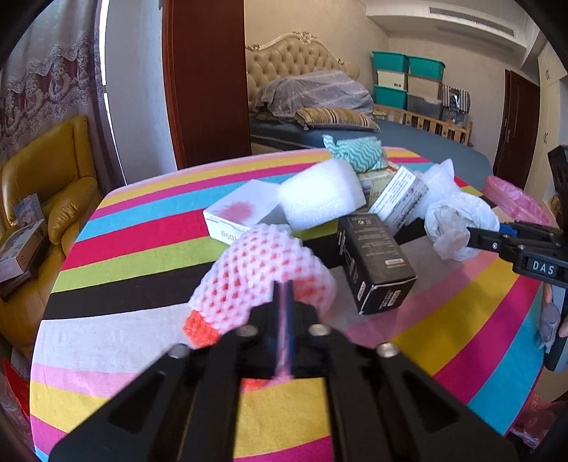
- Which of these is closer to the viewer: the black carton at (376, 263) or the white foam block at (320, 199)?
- The black carton is nearer.
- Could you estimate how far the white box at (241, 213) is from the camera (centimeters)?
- About 21.6 centimeters from the camera.
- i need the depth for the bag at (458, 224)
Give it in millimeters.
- Its depth is about 153 millimeters.
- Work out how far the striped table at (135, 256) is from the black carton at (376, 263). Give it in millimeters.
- My estimate is 256 millimeters.
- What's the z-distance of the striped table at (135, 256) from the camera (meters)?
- Its depth is about 0.219 meters.
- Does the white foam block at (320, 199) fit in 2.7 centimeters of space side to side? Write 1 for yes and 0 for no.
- 0
